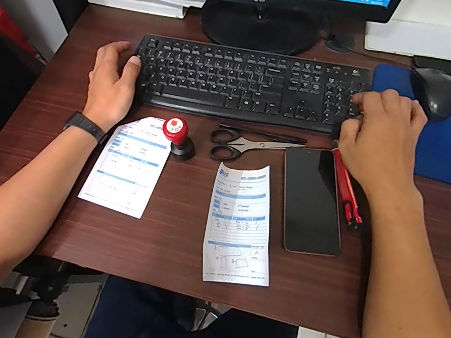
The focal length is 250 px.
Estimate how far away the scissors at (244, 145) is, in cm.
40.3
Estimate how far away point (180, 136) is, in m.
0.35
